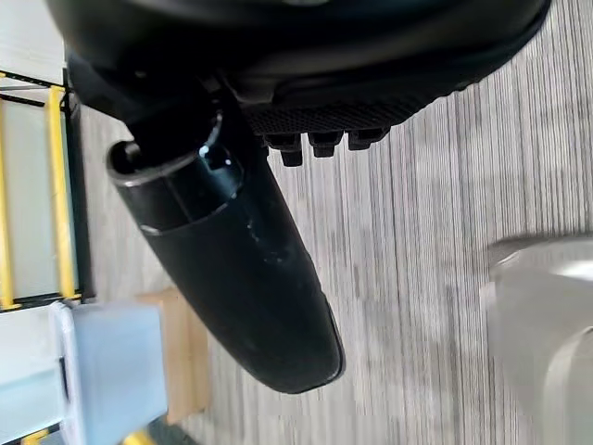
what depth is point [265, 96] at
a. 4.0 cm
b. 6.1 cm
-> b
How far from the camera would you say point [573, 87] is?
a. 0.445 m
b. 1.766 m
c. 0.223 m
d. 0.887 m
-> a
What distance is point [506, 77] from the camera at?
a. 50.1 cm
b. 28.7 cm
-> a
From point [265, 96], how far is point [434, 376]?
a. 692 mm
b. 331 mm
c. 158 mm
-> a
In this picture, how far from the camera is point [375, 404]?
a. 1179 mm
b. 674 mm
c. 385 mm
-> b
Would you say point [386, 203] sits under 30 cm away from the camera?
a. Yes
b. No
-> b
